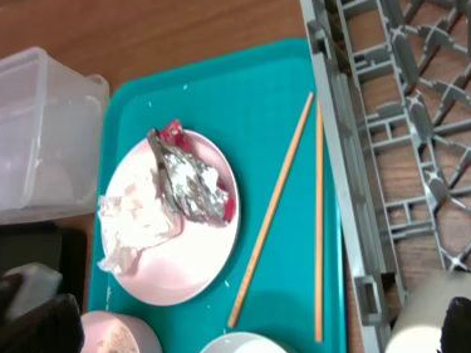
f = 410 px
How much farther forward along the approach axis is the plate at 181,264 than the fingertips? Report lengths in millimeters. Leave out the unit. 278
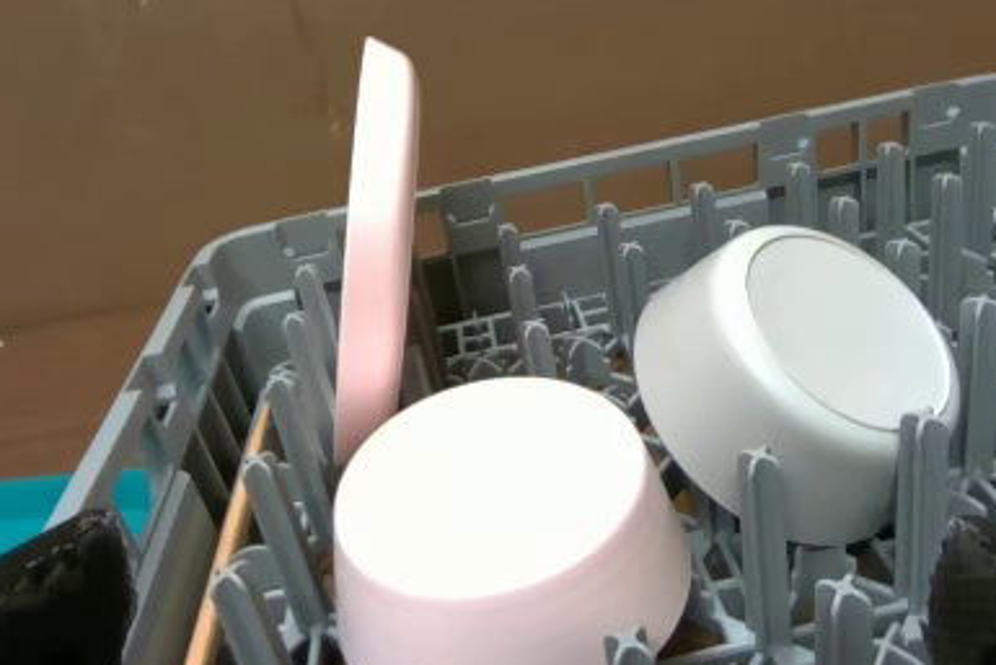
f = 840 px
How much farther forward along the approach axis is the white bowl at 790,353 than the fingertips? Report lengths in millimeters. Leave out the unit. 157
